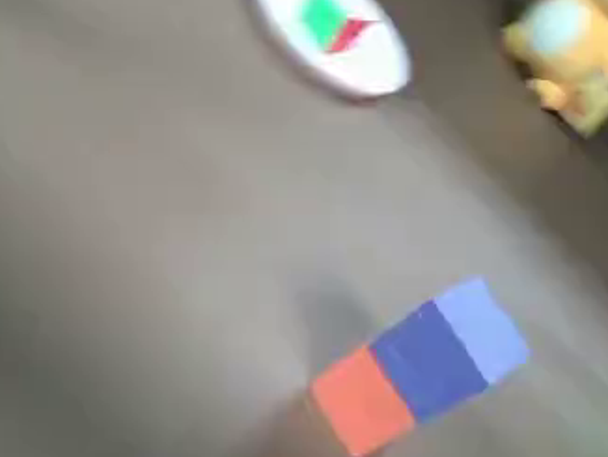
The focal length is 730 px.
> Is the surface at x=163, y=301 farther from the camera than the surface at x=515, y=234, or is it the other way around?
The surface at x=515, y=234
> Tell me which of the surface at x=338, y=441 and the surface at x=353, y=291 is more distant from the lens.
The surface at x=353, y=291
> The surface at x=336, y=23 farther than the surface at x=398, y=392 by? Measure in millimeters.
261 millimeters
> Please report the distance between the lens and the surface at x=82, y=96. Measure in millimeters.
513 millimeters
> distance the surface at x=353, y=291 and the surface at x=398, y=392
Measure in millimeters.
135 millimeters
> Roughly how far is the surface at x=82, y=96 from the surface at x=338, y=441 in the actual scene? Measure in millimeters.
297 millimeters
